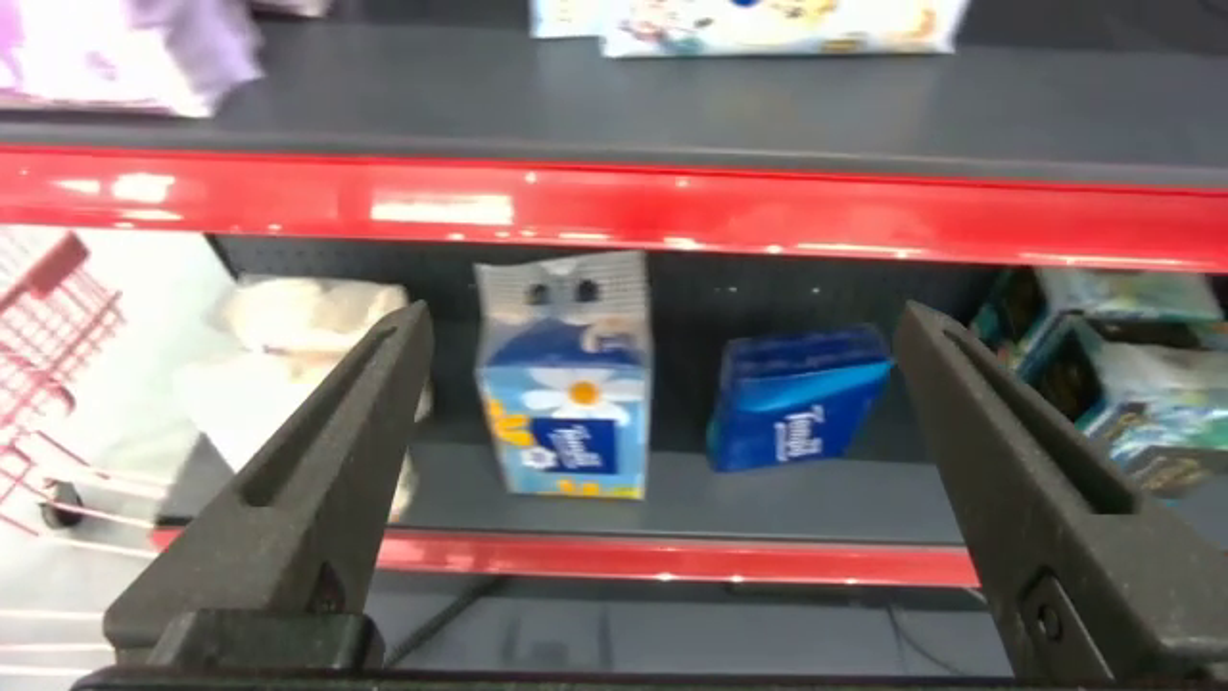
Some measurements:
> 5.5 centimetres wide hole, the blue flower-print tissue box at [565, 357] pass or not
No.
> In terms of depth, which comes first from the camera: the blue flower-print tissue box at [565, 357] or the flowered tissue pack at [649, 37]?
flowered tissue pack
